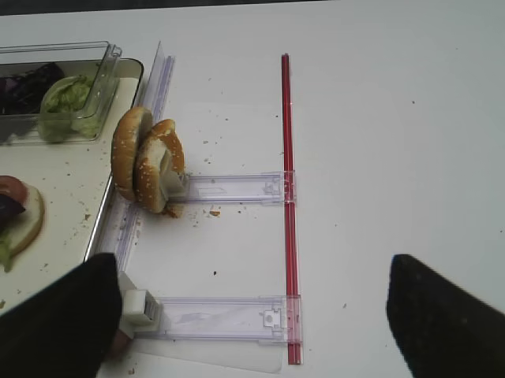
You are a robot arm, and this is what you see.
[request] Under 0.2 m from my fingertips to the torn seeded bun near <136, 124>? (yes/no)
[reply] no
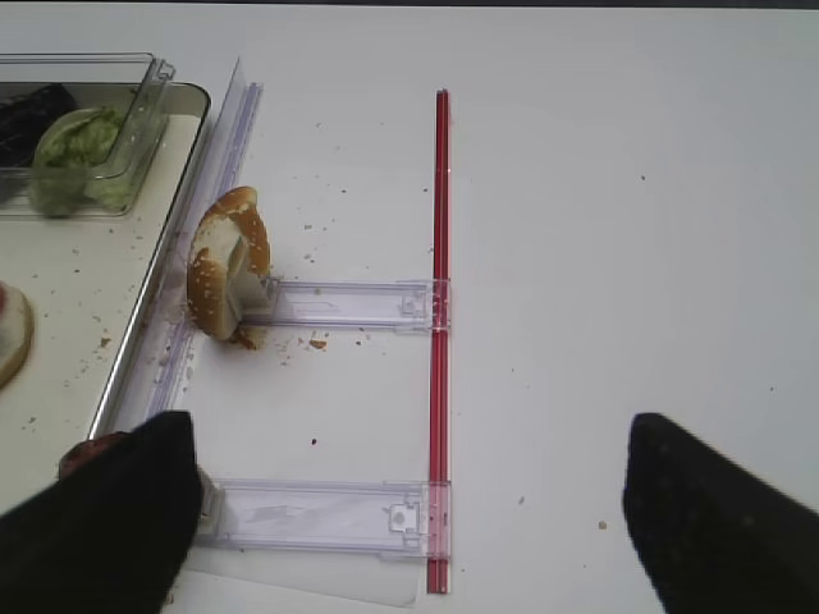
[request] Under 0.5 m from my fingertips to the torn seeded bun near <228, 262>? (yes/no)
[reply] yes
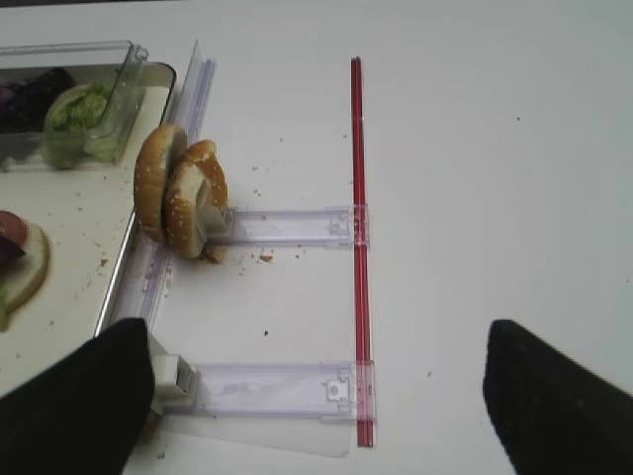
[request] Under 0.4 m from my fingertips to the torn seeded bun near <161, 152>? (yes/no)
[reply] yes
